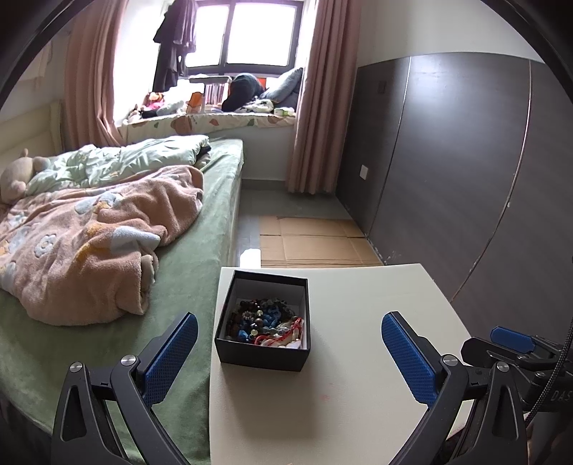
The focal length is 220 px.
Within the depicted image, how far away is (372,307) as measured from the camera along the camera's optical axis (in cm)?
34.5

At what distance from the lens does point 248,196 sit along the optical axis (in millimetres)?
1681

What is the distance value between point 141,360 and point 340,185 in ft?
6.13

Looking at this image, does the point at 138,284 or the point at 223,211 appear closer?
the point at 138,284

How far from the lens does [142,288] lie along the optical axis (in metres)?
0.28

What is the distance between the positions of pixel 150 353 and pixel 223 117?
5.745 ft

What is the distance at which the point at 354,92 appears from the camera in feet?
4.46

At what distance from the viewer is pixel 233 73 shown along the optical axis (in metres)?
1.85

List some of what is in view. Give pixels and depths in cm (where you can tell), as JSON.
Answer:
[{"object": "bed", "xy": [186, 272], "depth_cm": 35.9}, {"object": "black open box", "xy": [263, 354], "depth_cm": 22.0}, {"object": "cluttered window seat", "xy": [215, 111]}, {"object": "pink blanket", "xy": [93, 236]}, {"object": "cream table", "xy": [351, 376], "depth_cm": 24.3}]

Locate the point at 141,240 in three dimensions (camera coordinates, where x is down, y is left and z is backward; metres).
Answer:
(-0.015, 0.256, -0.323)

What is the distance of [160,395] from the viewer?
0.06 meters

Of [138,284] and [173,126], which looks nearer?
[138,284]

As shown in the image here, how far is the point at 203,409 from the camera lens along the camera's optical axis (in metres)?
0.19

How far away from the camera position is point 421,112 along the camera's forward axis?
0.75 metres

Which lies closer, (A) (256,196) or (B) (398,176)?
(B) (398,176)

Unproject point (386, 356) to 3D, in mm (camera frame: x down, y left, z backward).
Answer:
(156, -142, -268)

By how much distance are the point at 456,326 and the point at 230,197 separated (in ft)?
2.32

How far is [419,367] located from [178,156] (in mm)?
875
